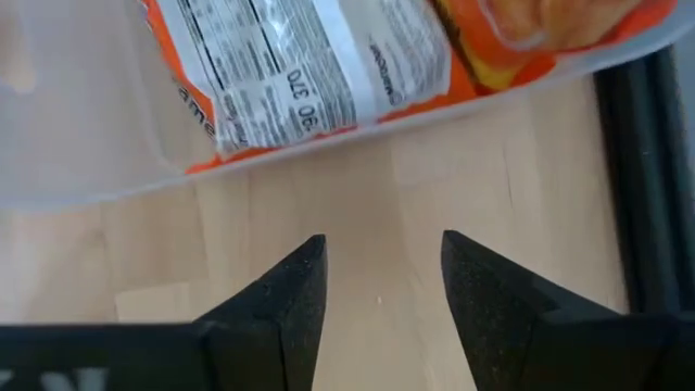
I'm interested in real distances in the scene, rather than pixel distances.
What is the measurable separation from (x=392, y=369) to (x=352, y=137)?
4.28 inches

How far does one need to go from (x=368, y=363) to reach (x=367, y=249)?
0.174 ft

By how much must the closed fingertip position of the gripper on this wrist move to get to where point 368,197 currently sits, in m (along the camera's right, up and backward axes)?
(0.000, 0.017, -0.053)

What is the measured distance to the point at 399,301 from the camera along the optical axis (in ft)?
0.532

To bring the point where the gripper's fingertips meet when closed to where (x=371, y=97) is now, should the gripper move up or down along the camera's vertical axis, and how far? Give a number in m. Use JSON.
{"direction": "up", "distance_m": 0.050}

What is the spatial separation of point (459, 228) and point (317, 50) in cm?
10.0

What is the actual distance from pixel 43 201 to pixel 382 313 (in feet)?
0.549

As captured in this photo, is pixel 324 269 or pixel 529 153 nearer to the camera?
pixel 324 269

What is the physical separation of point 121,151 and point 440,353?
0.176 metres

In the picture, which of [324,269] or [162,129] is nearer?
[324,269]

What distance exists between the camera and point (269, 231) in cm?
16.3

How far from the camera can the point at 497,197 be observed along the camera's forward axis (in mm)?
161

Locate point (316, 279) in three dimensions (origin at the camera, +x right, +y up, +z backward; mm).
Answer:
(-7, -20, -85)

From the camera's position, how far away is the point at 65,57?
0.538 feet

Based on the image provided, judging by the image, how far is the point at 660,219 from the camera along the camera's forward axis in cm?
15.1

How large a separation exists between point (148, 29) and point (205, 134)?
56mm

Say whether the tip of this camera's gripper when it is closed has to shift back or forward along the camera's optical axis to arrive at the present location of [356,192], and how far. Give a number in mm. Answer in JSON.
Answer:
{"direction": "forward", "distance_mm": 53}

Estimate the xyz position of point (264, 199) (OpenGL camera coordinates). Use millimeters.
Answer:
(-38, -2, -163)

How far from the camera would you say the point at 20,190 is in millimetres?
165

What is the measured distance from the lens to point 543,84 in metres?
0.160

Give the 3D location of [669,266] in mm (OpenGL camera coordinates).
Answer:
(139, -31, -151)

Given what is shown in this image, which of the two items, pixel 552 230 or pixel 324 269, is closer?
pixel 324 269

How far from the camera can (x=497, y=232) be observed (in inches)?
6.34

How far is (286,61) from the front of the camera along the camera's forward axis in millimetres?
113

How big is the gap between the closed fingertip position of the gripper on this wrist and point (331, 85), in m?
0.056
